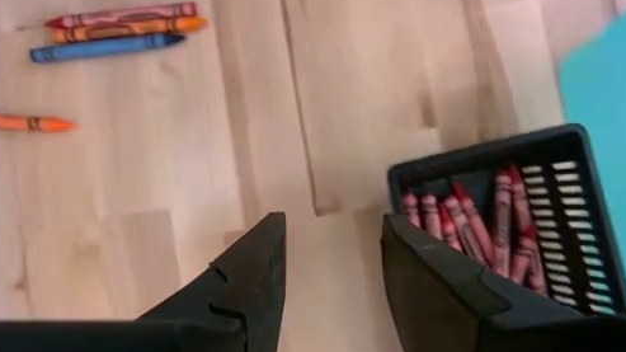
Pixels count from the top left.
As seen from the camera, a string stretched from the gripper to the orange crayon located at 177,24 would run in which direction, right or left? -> Left
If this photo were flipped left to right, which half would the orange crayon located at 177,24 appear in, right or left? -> Right
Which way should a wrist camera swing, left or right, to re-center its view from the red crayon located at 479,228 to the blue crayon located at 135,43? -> Left
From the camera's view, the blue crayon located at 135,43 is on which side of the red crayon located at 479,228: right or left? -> Left
